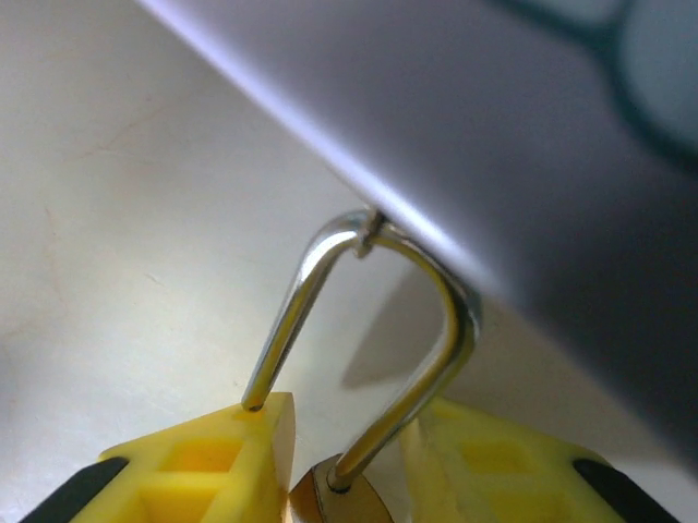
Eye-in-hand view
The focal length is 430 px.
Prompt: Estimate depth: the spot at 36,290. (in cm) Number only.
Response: 11.9

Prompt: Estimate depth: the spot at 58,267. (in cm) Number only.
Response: 11.7

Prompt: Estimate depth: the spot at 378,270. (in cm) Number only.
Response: 9.5

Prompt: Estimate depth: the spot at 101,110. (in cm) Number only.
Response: 11.1

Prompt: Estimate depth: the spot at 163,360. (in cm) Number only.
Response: 11.0

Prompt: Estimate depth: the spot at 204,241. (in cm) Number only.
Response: 10.5

